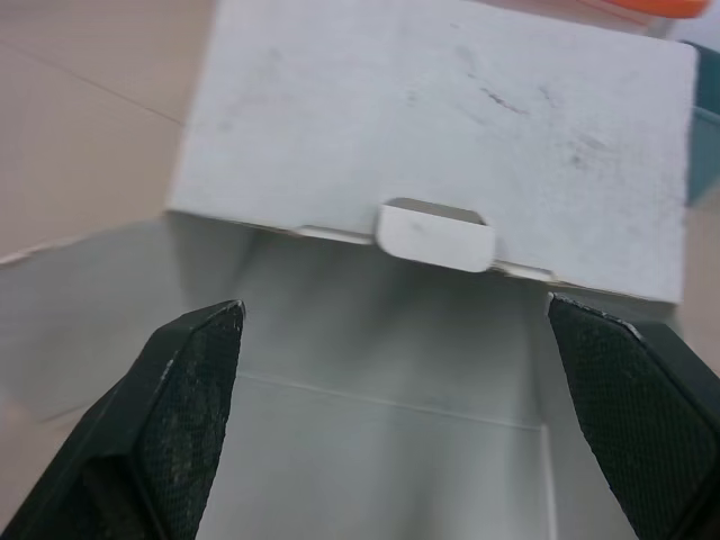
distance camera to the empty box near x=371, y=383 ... 21.4 centimeters
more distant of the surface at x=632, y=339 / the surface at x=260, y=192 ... the surface at x=260, y=192
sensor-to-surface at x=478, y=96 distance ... 13.2 centimeters
